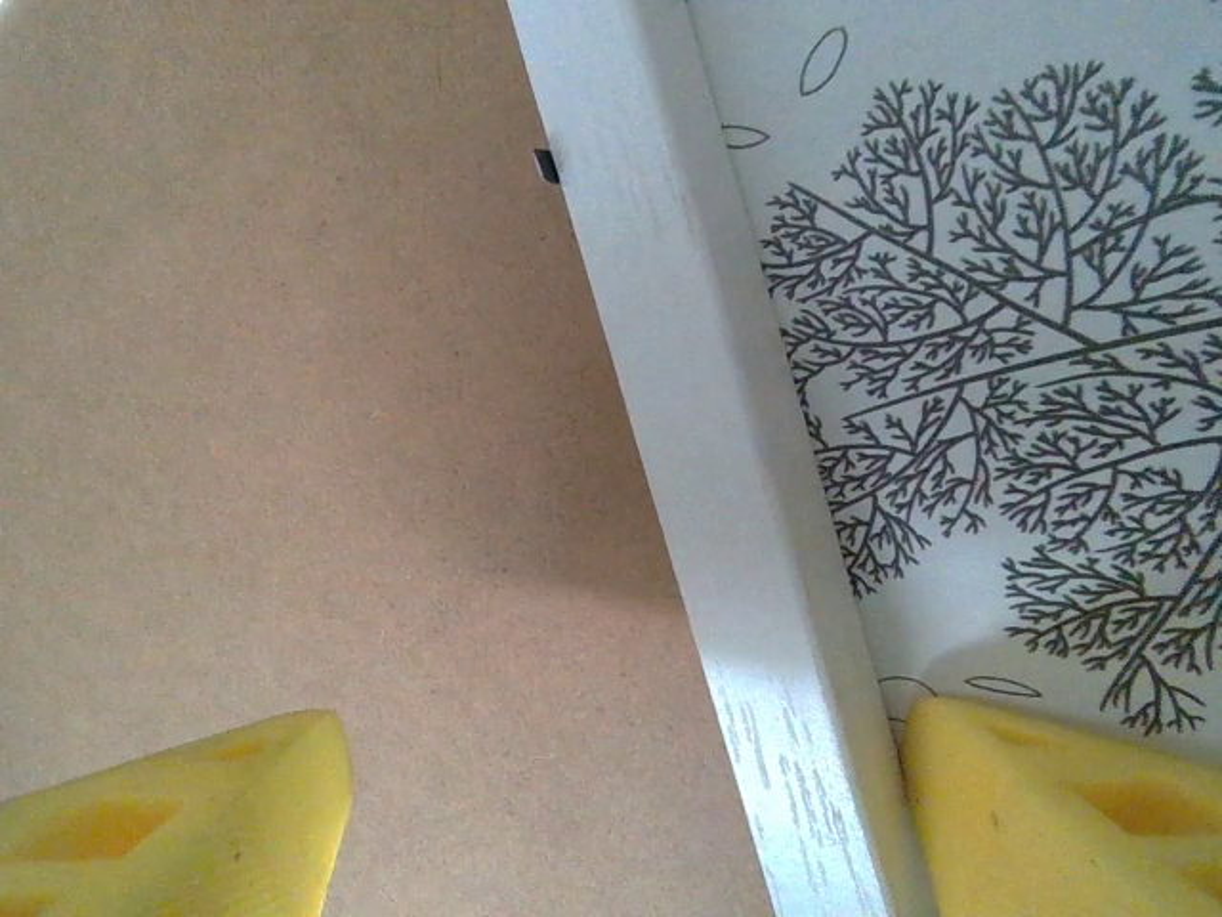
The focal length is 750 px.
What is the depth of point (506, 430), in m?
0.120
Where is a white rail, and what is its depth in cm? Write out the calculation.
Position in the image: (707, 480)
Edges: (649, 479), (802, 434)
Apparent span = √((802 - 649)² + (479 - 434)²) = 159 px
Real span ≈ 1.9 cm
Depth = focal length × real span / apparent span = 750 × 1.9 / 159 = 9.0 cm
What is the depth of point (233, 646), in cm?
18.2
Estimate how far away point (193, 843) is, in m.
0.062
